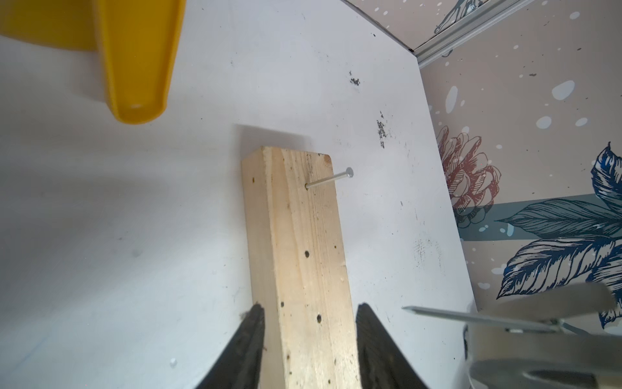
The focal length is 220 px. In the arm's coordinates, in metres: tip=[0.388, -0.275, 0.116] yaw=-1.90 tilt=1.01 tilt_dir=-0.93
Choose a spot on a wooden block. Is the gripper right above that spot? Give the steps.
Wooden block: pixel (299, 274)
Spot straight below the gripper: (221, 292)
Offset right in the image ≈ 0.043 m
Offset up in the image ≈ 0.013 m
Image right, in the arm's axes = (cos(yaw), sin(yaw)) = (cos(-1.90), sin(-1.90)) = (-0.323, -0.946)
Image up, in the arm's axes = (-sin(yaw), cos(yaw)) = (0.946, -0.323)
Move = offset right × image right + offset up × image up = 0.043 × (-0.323, -0.946) + 0.013 × (0.946, -0.323) = (-0.002, -0.045) m
New position = tip + move = (0.388, -0.275) + (-0.002, -0.045) = (0.386, -0.320) m
Distance to move = √((-0.002)² + (-0.045)²) = 0.045 m
Lined up (within 0.02 m)? 0.045 ≥ 0.02, so no
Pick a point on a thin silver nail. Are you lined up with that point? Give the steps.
Thin silver nail: pixel (307, 185)
Spot straight below the gripper: (221, 292)
Offset right in the image ≈ 0.050 m
Offset up in the image ≈ 0.080 m
Image right, in the arm's axes = (cos(yaw), sin(yaw)) = (cos(-1.90), sin(-1.90)) = (-0.323, -0.946)
Image up, in the arm's axes = (-sin(yaw), cos(yaw)) = (0.946, -0.323)
Move = offset right × image right + offset up × image up = 0.050 × (-0.323, -0.946) + 0.080 × (0.946, -0.323) = (0.060, -0.073) m
New position = tip + move = (0.388, -0.275) + (0.060, -0.073) = (0.448, -0.348) m
Distance to move = √(0.060² + (-0.073)²) = 0.094 m
Lined up (within 0.02 m)? 0.094 ≥ 0.02, so no
